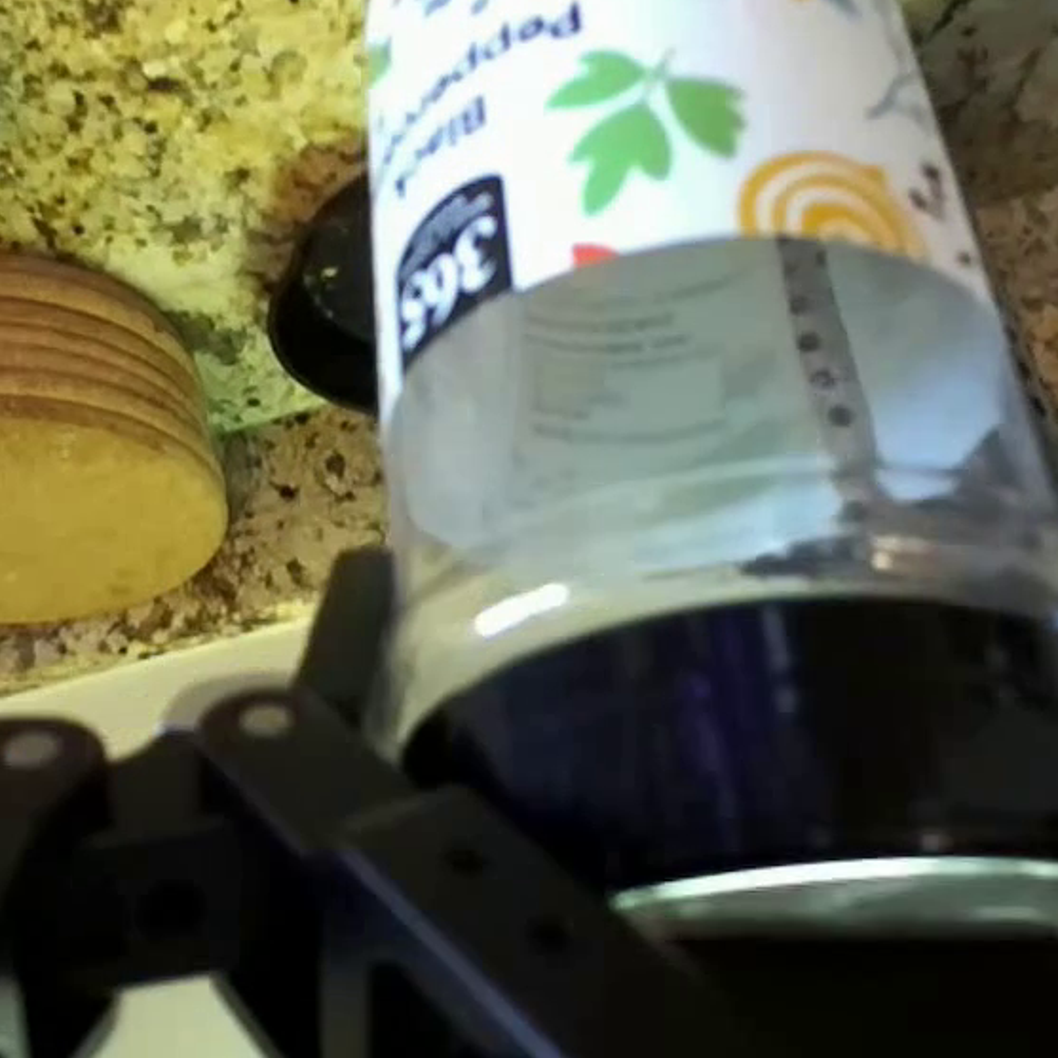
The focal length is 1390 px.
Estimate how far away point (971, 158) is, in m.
0.58
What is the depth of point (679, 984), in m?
0.08
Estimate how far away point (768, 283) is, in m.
0.13
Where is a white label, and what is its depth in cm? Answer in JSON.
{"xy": [644, 69], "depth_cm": 14.5}
